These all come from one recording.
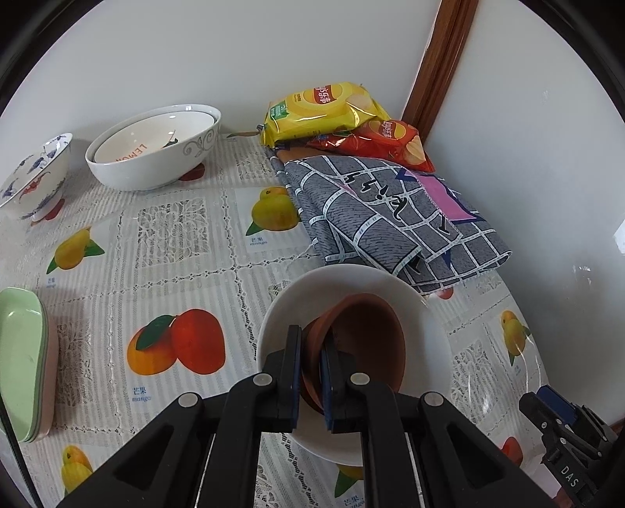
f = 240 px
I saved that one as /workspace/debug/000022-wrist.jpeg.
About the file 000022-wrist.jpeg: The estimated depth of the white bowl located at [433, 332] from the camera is 0.143 metres.
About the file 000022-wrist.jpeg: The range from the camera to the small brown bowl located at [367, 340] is 0.130 metres.
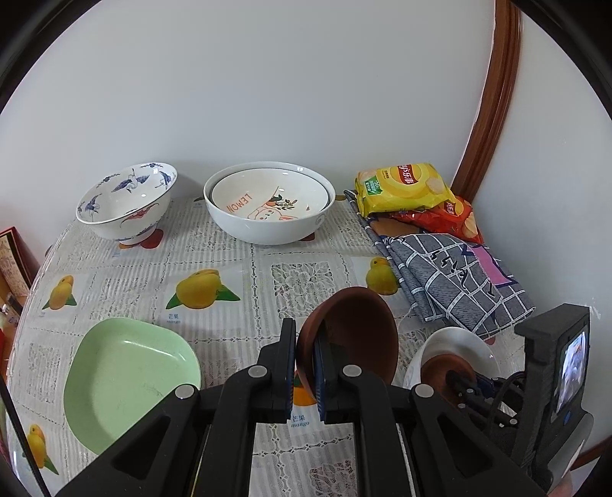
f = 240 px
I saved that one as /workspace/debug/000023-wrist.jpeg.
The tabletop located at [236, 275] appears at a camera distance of 0.283 metres.
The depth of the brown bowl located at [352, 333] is 0.135 metres.
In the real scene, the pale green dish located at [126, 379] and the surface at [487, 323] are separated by 0.458 metres, point to point.
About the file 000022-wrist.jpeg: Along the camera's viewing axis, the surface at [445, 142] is 0.423 metres out.
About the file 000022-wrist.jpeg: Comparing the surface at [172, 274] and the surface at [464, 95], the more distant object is the surface at [464, 95].
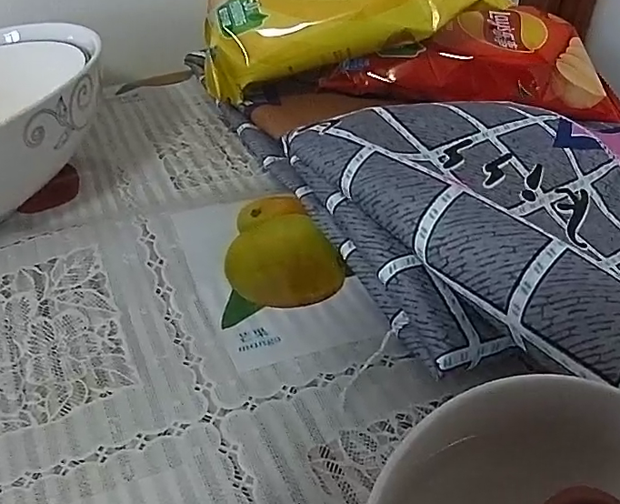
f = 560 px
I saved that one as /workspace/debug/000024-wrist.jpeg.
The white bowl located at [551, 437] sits 0.136 metres from the camera.
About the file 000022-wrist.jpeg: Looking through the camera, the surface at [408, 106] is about 0.433 metres away.
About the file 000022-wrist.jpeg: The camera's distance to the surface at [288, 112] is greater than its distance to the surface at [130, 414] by 0.170 metres.
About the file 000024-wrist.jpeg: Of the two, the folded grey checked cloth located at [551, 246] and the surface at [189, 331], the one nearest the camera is the folded grey checked cloth located at [551, 246].
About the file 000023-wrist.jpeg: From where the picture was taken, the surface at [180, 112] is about 0.301 metres away.
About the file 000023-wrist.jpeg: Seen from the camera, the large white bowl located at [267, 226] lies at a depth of 0.273 metres.
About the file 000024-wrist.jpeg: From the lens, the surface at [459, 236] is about 0.184 metres away.
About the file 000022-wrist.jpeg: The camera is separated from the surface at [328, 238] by 0.213 metres.
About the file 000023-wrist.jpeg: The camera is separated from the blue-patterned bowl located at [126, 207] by 0.326 metres.
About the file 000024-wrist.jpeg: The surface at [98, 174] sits 0.294 metres from the camera.
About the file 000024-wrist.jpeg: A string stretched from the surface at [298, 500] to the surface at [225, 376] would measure 0.055 metres.
